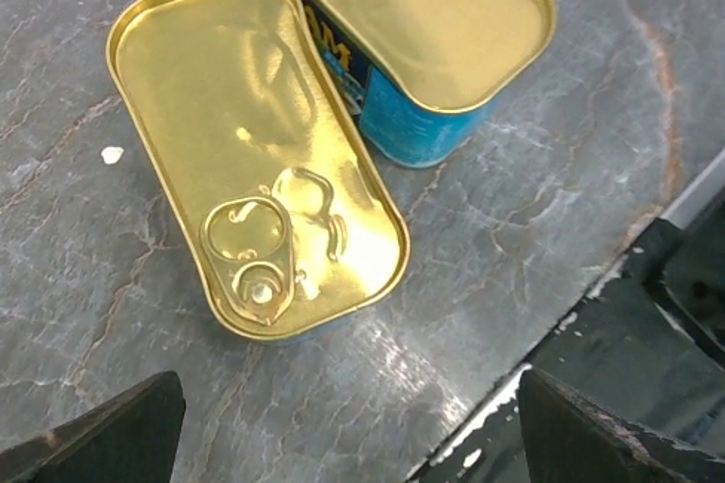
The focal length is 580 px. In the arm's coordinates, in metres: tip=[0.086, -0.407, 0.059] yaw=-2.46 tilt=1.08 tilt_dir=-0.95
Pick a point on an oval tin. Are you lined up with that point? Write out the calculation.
Oval tin: pixel (425, 36)
Spot straight below the gripper: (334, 395)
Error right in the picture ~ 0.022 m
Error up in the picture ~ 0.098 m
Picture right, in the arm's axes = (cos(yaw), sin(yaw)) = (cos(-2.46), sin(-2.46)) = (-0.777, -0.630)
Picture up, in the arm's axes = (-sin(yaw), cos(yaw)) = (0.630, -0.777)
Move = error right * picture right + error up * picture up = 0.022 * (-0.777, -0.630) + 0.098 * (0.630, -0.777) = (0.045, -0.090) m
New position = tip + move = (0.086, -0.407) + (0.045, -0.090) = (0.131, -0.497) m
Distance to move = sqrt(0.045**2 + (-0.090)**2) = 0.101 m
Lined up (within 0.02 m)? 0.101 >= 0.02, so no
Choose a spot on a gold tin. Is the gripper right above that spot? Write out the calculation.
Gold tin: pixel (290, 219)
Spot straight below the gripper: (334, 395)
Error right in the picture ~ -0.015 m
Error up in the picture ~ 0.043 m
Picture right, in the arm's axes = (cos(yaw), sin(yaw)) = (cos(-2.46), sin(-2.46)) = (-0.777, -0.630)
Picture up, in the arm's axes = (-sin(yaw), cos(yaw)) = (0.630, -0.777)
Move = error right * picture right + error up * picture up = -0.015 * (-0.777, -0.630) + 0.043 * (0.630, -0.777) = (0.039, -0.024) m
New position = tip + move = (0.086, -0.407) + (0.039, -0.024) = (0.125, -0.431) m
Distance to move = sqrt(0.039**2 + (-0.024)**2) = 0.046 m
Lined up (within 0.02 m)? 0.046 >= 0.02, so no
